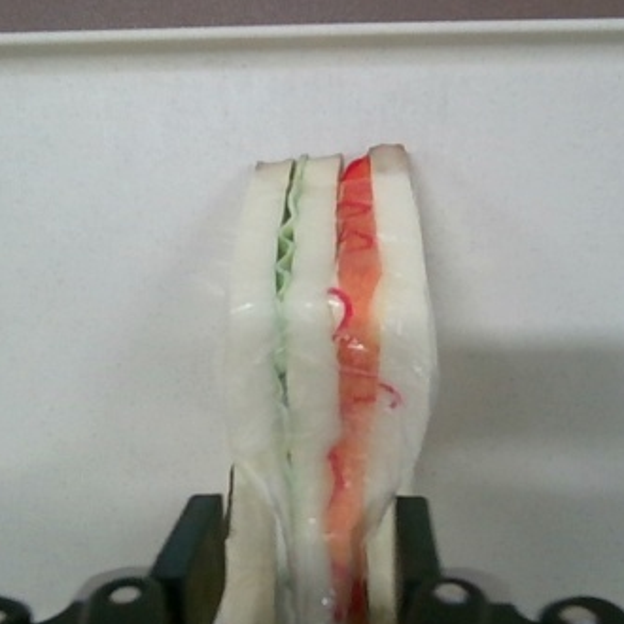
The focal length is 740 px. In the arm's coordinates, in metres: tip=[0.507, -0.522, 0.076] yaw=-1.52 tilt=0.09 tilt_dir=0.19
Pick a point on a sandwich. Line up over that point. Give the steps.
Sandwich: pixel (329, 401)
Going straight down, the gripper lands at: (311, 532)
Offset right in the image ≈ 0.004 m
Offset up in the image ≈ 0.029 m
Image right, in the arm's axes = (cos(yaw), sin(yaw)) = (cos(-1.52), sin(-1.52)) = (0.051, -0.999)
Image up, in the arm's axes = (-sin(yaw), cos(yaw)) = (0.999, 0.051)
Move = offset right × image right + offset up × image up = 0.004 × (0.051, -0.999) + 0.029 × (0.999, 0.051) = (0.029, -0.003) m
New position = tip + move = (0.507, -0.522) + (0.029, -0.003) = (0.536, -0.525) m
Length of the move = √(0.029² + (-0.003)²) = 0.029 m
Lined up before the move (within 0.02 m)? 0.029 ≥ 0.02, so no
